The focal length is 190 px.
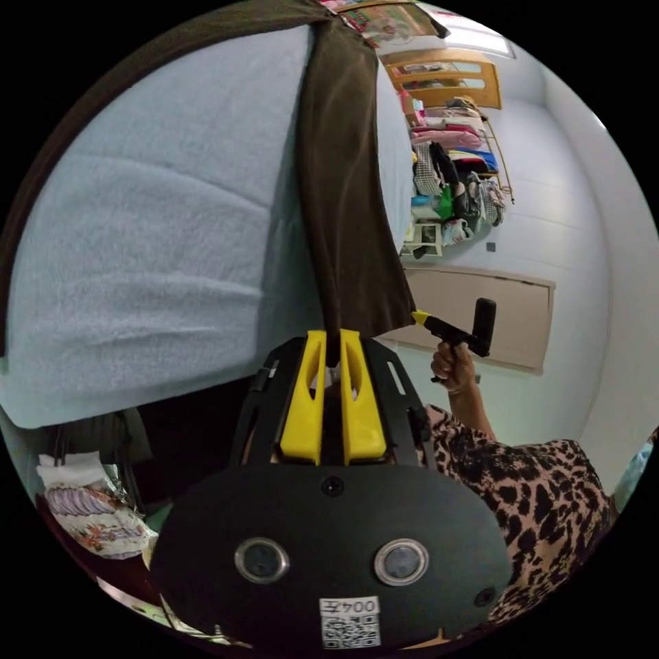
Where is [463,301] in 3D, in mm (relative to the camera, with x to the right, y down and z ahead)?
(1485, -384, 1881)

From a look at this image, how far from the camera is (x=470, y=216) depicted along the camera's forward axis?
1343 mm

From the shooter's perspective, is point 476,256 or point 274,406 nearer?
point 274,406

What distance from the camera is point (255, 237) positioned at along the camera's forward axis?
14.5cm

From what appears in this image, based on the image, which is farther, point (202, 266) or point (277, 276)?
point (277, 276)

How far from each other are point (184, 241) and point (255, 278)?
0.07 metres

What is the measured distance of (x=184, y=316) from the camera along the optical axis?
11.0 centimetres

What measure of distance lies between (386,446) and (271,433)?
0.141 ft

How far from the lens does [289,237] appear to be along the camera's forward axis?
6.87 inches

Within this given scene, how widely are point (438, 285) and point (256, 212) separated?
2.32 m

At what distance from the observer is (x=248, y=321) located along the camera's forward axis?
156mm

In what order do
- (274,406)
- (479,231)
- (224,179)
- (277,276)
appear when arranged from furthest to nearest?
1. (479,231)
2. (277,276)
3. (224,179)
4. (274,406)

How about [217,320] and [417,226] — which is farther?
[417,226]

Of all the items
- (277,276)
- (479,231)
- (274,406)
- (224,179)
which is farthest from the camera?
(479,231)

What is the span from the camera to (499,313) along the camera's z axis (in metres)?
1.67

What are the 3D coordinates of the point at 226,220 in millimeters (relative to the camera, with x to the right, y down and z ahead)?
(-81, -88, 120)

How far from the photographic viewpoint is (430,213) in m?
1.51

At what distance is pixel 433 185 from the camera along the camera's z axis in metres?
1.16

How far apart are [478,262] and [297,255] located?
2417 millimetres

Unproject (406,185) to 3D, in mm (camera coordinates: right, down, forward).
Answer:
(224, -454, 454)

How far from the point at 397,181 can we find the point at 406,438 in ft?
1.84

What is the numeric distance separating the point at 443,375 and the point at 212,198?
439mm

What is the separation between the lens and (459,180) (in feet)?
4.00
